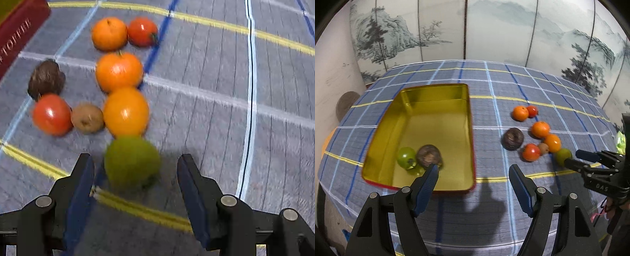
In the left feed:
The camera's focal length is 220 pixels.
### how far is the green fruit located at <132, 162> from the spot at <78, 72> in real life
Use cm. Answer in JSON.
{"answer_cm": 12.3}

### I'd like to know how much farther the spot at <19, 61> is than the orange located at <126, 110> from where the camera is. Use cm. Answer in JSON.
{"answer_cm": 6.6}

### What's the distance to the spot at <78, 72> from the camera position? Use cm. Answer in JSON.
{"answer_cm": 20.5}

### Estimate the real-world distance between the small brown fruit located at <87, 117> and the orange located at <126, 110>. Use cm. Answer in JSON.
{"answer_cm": 3.2}

